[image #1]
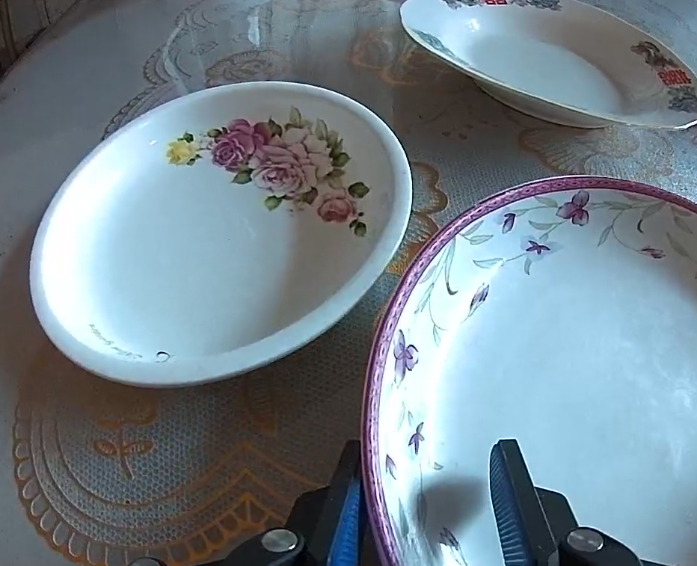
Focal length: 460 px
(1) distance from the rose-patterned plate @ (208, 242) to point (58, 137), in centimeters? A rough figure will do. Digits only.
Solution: 17
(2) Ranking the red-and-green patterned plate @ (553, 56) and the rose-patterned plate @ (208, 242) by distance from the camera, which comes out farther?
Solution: red-and-green patterned plate
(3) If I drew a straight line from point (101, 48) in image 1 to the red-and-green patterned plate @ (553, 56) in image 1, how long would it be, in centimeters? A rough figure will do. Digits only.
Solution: 37
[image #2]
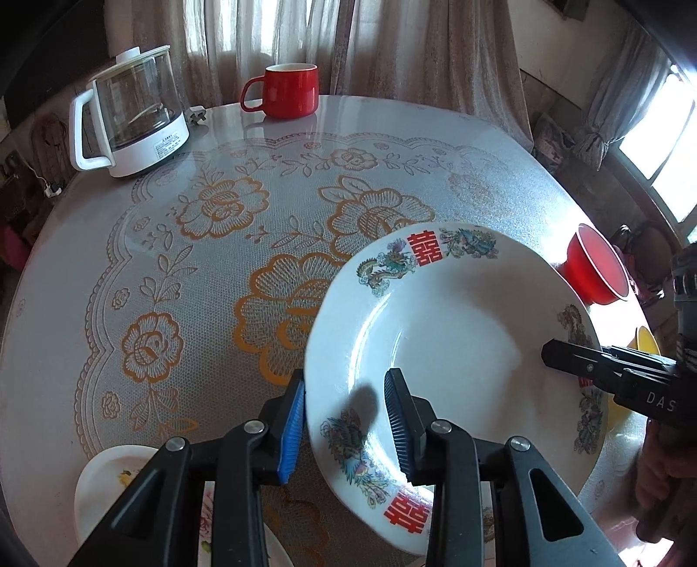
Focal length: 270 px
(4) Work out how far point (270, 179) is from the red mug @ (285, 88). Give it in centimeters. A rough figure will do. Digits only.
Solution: 18
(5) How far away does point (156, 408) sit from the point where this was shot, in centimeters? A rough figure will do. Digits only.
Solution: 13
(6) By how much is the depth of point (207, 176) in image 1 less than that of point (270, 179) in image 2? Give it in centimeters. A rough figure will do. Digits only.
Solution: 5
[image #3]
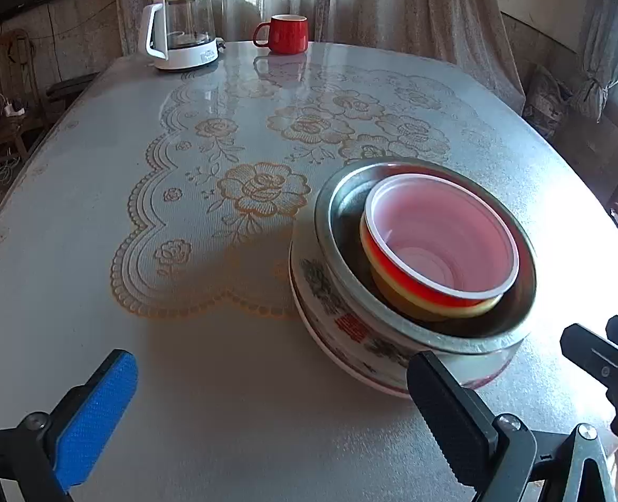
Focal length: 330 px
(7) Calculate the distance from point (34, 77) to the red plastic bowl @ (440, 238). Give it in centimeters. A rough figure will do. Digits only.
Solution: 233
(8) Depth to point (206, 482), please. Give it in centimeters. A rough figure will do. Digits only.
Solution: 15
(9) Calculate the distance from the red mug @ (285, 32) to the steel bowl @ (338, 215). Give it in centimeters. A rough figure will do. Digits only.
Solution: 59
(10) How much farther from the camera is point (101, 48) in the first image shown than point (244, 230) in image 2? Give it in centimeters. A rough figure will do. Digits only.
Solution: 12
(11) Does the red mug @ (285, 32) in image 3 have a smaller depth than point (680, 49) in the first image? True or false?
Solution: false
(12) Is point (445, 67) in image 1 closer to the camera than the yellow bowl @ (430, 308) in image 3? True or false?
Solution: false
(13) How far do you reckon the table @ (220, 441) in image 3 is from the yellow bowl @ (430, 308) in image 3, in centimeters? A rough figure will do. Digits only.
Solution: 15
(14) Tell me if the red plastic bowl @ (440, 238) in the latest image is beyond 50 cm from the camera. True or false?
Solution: false
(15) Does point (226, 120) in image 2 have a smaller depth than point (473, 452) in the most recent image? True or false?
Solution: false
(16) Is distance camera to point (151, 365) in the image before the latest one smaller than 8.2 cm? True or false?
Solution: false
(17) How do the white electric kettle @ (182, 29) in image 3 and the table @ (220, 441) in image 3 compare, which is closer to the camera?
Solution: table
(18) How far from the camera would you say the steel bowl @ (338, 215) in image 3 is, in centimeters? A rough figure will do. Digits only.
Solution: 21
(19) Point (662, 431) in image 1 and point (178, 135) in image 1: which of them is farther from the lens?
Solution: point (178, 135) in image 1
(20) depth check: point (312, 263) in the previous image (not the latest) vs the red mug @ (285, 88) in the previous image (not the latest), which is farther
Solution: red mug @ (285, 88) in the previous image (not the latest)
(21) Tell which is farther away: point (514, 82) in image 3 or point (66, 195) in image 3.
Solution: point (514, 82) in image 3
